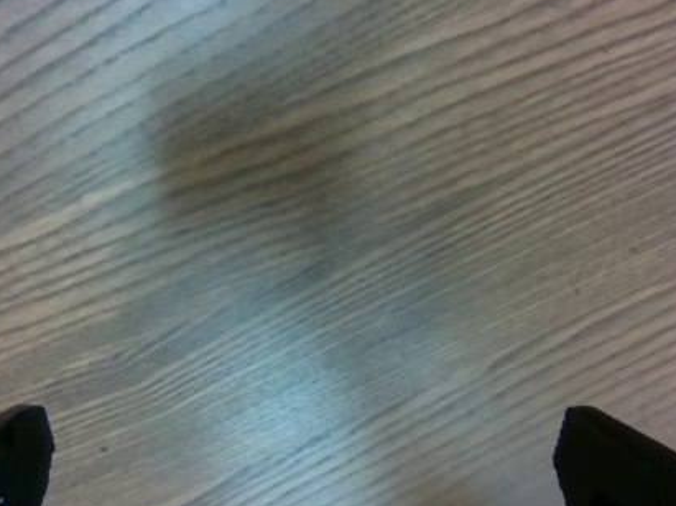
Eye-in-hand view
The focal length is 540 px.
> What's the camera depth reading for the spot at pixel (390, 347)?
It's roughly 27.4 cm from the lens.
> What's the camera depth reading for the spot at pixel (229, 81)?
It's roughly 21.7 cm from the lens.
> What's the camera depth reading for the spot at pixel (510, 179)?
It's roughly 25.5 cm from the lens.
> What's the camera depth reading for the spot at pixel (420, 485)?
It's roughly 30.7 cm from the lens.
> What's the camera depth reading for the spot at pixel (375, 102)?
It's roughly 23.1 cm from the lens.
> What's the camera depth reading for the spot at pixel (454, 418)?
It's roughly 29.6 cm from the lens.
